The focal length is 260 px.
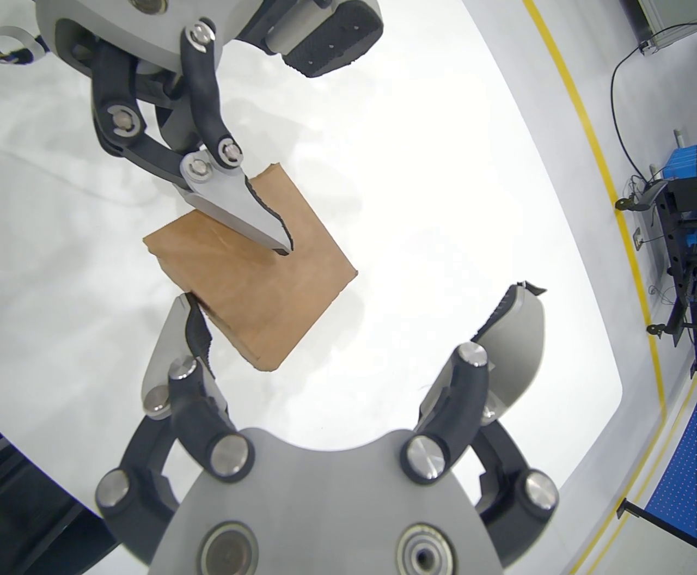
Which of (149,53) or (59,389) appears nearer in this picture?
(149,53)

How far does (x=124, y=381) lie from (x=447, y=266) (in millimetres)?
320

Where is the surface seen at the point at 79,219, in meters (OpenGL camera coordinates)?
(-0.190, 0.044, -0.190)

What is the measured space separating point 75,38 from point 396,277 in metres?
0.255

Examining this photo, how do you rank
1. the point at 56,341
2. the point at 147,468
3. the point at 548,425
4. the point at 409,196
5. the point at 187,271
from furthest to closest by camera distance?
the point at 548,425 → the point at 409,196 → the point at 56,341 → the point at 187,271 → the point at 147,468

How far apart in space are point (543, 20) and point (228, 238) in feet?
6.751

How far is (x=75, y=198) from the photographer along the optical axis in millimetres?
188

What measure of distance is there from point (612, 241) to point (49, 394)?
89.86 inches

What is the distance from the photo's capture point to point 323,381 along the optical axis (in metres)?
0.254

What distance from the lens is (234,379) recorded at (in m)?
0.230

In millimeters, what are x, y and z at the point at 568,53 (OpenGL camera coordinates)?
(1304, 1235, -1254)

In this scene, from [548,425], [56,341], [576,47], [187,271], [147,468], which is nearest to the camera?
[147,468]

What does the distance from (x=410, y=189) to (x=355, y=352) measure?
0.176m

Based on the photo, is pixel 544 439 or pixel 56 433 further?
pixel 544 439

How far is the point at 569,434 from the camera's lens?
0.384m

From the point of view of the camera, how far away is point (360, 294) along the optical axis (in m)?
0.259

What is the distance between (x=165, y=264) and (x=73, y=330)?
6.20 inches

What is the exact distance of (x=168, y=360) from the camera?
90mm

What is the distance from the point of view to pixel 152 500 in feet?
0.203

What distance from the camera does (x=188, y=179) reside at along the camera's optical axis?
0.091m

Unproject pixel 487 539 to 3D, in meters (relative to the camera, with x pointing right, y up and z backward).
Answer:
(0.029, -0.048, -0.044)

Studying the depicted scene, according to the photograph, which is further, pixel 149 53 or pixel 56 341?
pixel 56 341

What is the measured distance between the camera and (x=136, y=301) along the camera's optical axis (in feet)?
0.672
